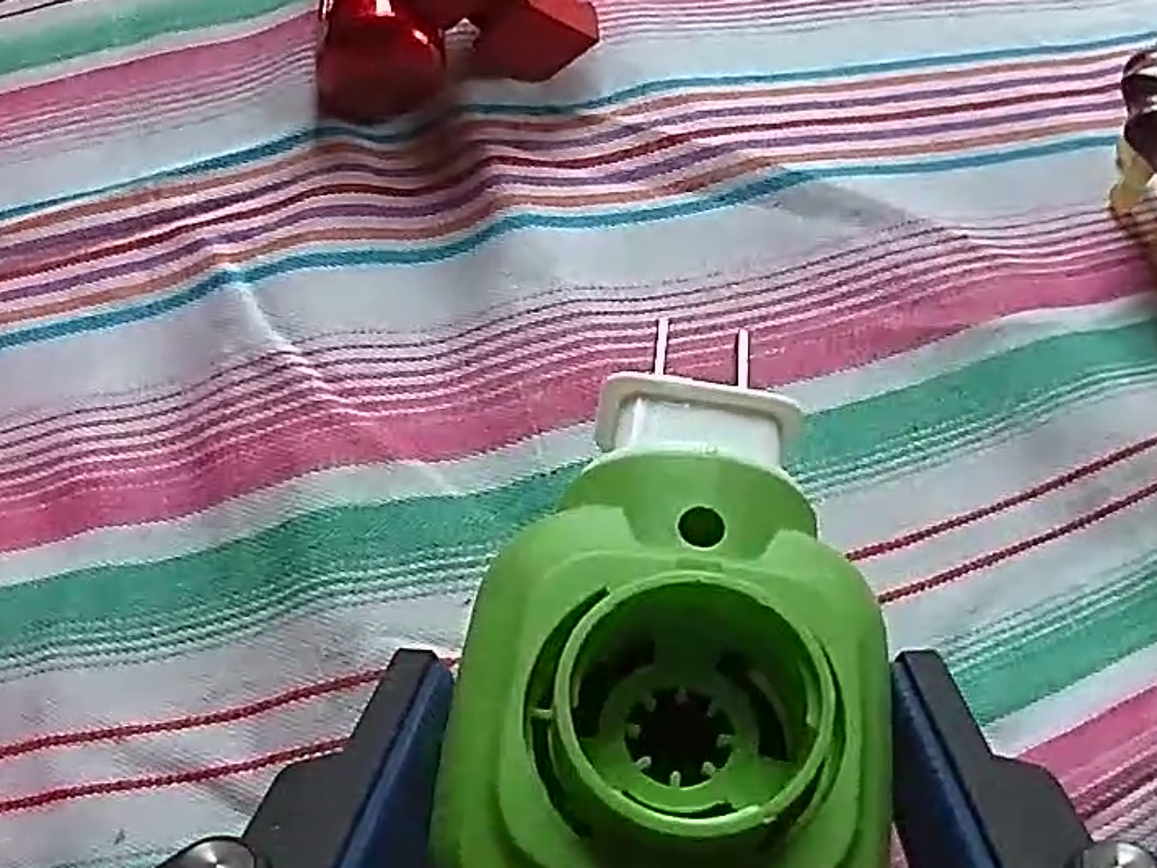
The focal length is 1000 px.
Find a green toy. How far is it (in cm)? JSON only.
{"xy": [664, 805], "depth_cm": 9.0}
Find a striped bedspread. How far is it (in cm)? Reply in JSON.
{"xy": [193, 393], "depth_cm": 14.7}
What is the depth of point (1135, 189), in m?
0.189
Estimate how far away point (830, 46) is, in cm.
21.1
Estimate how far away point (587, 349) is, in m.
0.160
